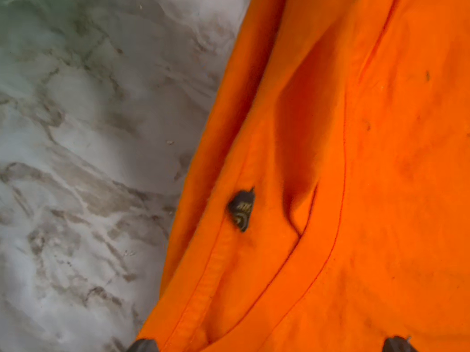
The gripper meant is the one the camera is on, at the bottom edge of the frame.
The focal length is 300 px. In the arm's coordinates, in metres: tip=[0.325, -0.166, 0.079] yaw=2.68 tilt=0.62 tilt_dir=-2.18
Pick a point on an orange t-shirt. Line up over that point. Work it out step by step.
Orange t-shirt: at (363, 125)
Where the gripper would land: (262, 302)
Offset right in the picture ≈ 0.056 m
Offset up in the picture ≈ 0.089 m
Picture right, in the arm's axes = (cos(yaw), sin(yaw)) = (cos(2.68), sin(2.68)) = (-0.895, 0.445)
Picture up, in the arm's axes = (-sin(yaw), cos(yaw)) = (-0.445, -0.895)
Move = offset right × picture right + offset up × picture up = 0.056 × (-0.895, 0.445) + 0.089 × (-0.445, -0.895) = (-0.090, -0.055) m
Goal = tip + move = (0.325, -0.166) + (-0.090, -0.055) = (0.235, -0.221) m
Length of the move = √((-0.090)² + (-0.055)²) = 0.105 m
Lined up to begin with (within 0.02 m)? 0.105 ≥ 0.02, so no
